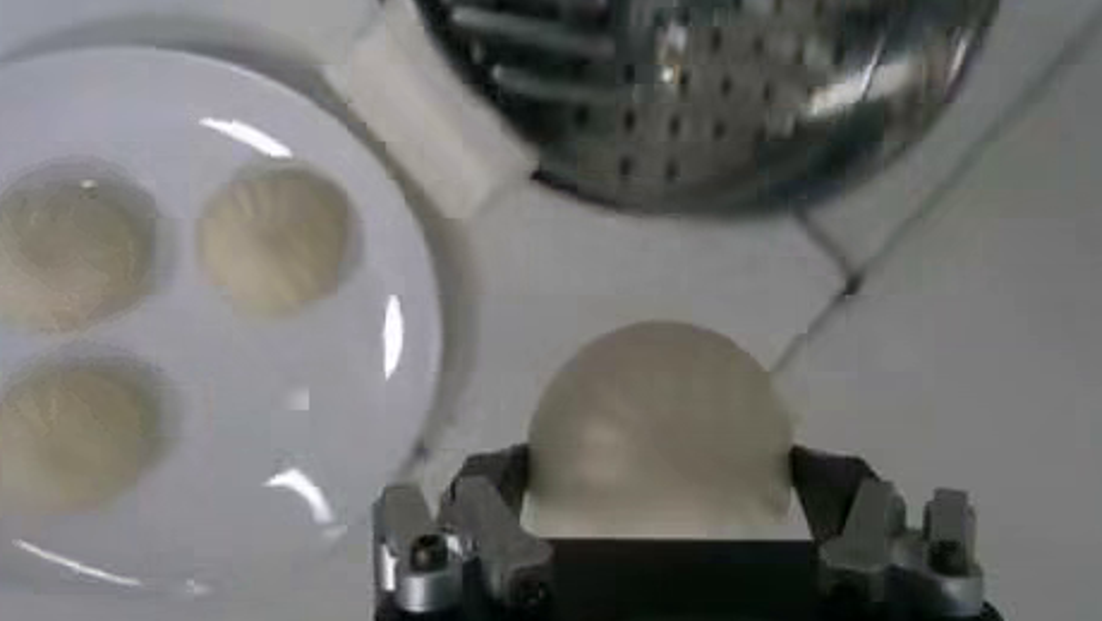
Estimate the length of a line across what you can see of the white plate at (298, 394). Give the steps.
True size ~ 31.2 cm
Edge pixels: (146, 51), (146, 591)
Size in pixels = 591 - 51 = 540 px
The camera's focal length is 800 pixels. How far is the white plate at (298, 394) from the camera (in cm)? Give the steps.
Depth = focal length * true size / size in pixels = 800 * 31.2 / 540 = 46.2 cm
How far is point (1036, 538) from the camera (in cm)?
70.7
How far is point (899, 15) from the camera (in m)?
0.39
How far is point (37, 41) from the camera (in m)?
0.42
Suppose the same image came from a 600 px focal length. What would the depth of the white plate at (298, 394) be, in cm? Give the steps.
Depth = focal length * true size / size in pixels = 600 * 31.2 / 540 = 34.7 cm
